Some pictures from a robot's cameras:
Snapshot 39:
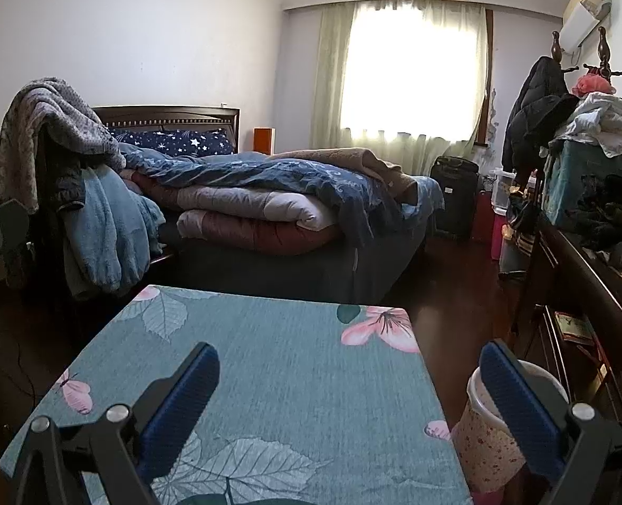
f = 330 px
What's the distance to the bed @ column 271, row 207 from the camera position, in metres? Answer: 0.864 m
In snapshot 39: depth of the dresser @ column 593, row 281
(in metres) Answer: 0.537 m
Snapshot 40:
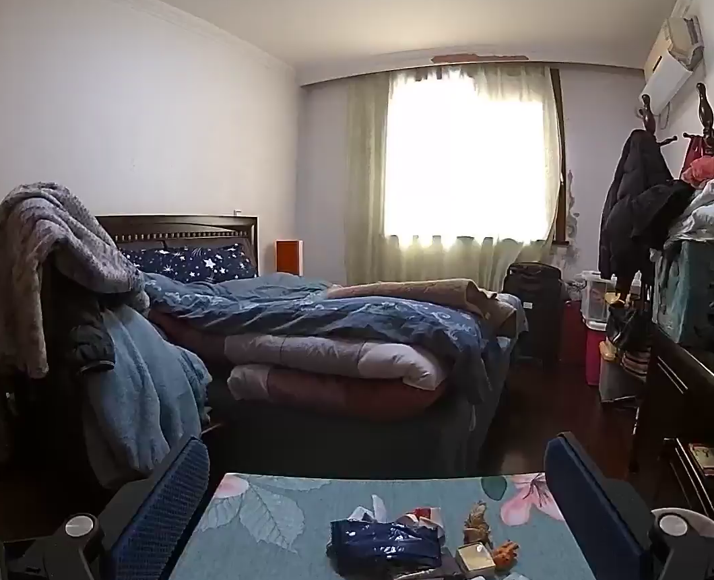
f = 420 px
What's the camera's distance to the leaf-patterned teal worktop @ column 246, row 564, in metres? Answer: 0.423 m
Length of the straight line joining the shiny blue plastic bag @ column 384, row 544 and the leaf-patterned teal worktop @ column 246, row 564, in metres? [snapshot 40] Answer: 0.180 m
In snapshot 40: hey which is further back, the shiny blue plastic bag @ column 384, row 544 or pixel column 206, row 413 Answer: pixel column 206, row 413
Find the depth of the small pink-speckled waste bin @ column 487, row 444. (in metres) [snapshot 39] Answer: 0.455 m
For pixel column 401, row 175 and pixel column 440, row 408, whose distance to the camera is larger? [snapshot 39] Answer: pixel column 401, row 175
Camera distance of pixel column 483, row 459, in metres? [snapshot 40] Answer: 1.600 m
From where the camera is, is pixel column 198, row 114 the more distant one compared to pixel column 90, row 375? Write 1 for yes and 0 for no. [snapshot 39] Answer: 1
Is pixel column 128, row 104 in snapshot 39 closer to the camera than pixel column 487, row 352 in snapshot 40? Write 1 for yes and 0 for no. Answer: 0
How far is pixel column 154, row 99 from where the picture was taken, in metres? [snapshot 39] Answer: 2.272 m
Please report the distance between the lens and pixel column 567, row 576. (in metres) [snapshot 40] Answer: 0.371 m
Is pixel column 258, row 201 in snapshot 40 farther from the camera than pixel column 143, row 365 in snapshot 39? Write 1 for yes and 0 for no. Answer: 1
